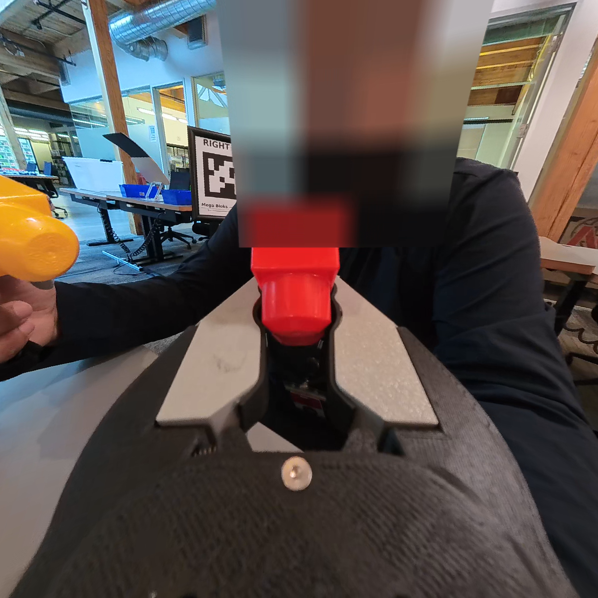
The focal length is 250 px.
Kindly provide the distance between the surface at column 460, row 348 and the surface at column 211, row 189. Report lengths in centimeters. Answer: Around 95.4 centimeters
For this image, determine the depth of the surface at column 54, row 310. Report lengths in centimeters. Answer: Around 25.8 centimeters
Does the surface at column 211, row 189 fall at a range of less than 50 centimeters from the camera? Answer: No
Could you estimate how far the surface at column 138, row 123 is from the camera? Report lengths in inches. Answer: Around 186.9 inches
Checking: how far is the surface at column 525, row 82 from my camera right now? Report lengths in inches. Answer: Around 113.5 inches
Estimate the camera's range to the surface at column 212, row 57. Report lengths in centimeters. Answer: Around 367.3 centimeters
